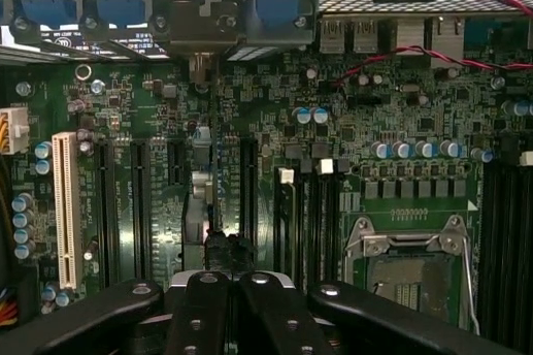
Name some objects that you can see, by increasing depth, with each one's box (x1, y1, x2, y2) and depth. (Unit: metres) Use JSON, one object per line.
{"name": "white expansion slot", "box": [52, 132, 82, 289], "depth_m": 0.218}
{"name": "blue capacitor", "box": [34, 141, 53, 160], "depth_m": 0.223}
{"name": "blue capacitor", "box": [35, 160, 51, 175], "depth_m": 0.223}
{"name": "blue capacitor", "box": [11, 193, 33, 213], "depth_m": 0.225}
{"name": "blue capacitor", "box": [12, 211, 33, 228], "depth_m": 0.225}
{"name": "blue capacitor", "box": [13, 226, 33, 245], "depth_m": 0.225}
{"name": "black memory slot", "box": [167, 140, 186, 186], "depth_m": 0.227}
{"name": "black memory slot", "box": [239, 138, 258, 249], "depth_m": 0.228}
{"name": "black memory slot", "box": [320, 175, 343, 280], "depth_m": 0.230}
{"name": "black memory slot", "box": [130, 140, 153, 280], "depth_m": 0.230}
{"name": "black memory slot", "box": [94, 140, 120, 289], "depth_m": 0.232}
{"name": "black memory slot", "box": [306, 172, 323, 286], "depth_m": 0.233}
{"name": "black memory slot", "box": [478, 162, 507, 341], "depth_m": 0.237}
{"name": "black memory slot", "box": [497, 168, 522, 347], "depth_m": 0.239}

